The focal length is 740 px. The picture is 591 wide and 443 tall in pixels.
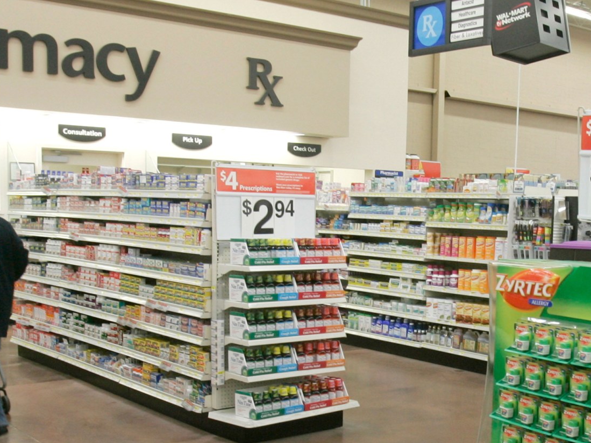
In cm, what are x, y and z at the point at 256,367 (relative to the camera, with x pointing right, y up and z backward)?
(-28, -106, -533)

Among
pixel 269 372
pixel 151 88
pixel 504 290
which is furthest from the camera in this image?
pixel 151 88

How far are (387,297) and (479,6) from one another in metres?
3.71

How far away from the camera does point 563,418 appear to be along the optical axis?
10.9ft

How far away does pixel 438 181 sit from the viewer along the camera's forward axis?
8516 millimetres

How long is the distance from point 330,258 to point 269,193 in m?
0.69

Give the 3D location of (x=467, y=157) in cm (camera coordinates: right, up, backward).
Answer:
(434, 160, -1840)

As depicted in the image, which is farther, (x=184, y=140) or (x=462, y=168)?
(x=462, y=168)

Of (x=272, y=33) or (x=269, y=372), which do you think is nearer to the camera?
(x=269, y=372)

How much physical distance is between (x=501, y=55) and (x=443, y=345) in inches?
126

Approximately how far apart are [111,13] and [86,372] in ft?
18.0

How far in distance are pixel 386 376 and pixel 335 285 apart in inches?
91.5

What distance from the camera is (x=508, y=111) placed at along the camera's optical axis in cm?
1939

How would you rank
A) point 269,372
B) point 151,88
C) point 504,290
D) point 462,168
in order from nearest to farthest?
1. point 504,290
2. point 269,372
3. point 151,88
4. point 462,168

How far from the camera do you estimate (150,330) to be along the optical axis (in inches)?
246

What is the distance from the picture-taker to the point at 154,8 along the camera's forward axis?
35.3 feet

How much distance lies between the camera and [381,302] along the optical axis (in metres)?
9.12

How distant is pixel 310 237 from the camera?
587 cm

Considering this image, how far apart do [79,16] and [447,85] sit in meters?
9.99

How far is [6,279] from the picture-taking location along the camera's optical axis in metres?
5.39

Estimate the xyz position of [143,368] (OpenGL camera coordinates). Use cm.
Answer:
(-130, -126, -637)

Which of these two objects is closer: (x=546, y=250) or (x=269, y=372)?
(x=269, y=372)

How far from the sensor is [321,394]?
5.62m
